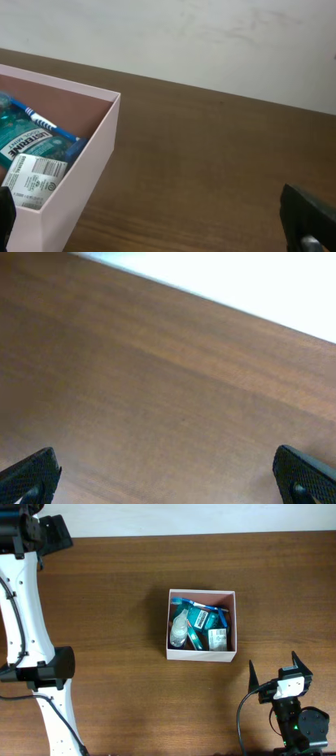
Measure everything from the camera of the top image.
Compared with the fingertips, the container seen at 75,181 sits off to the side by 2.3 inches to the left.
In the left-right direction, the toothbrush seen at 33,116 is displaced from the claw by 5.9 inches to the left.
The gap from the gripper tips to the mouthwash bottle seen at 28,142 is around 10.0 inches.
